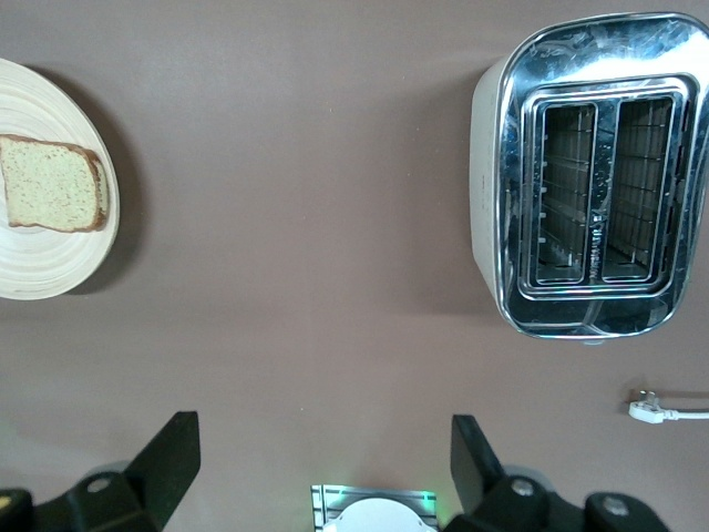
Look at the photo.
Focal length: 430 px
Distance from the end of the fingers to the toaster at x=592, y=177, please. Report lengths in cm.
28.3

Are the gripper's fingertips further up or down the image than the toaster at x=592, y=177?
down

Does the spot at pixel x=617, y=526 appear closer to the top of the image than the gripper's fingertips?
no

